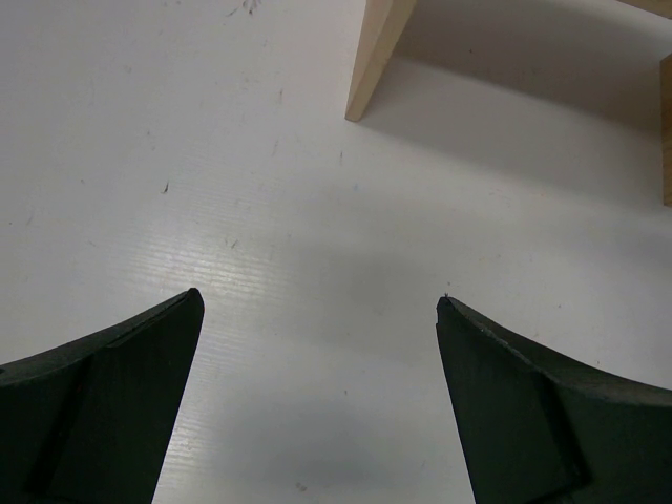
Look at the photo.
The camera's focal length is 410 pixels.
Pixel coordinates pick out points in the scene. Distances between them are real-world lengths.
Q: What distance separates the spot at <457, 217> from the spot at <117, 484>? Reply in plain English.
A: Around 377 millimetres, point to point.
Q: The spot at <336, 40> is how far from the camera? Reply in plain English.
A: 430 millimetres or so.
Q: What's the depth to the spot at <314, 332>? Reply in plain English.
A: Roughly 367 millimetres from the viewpoint.
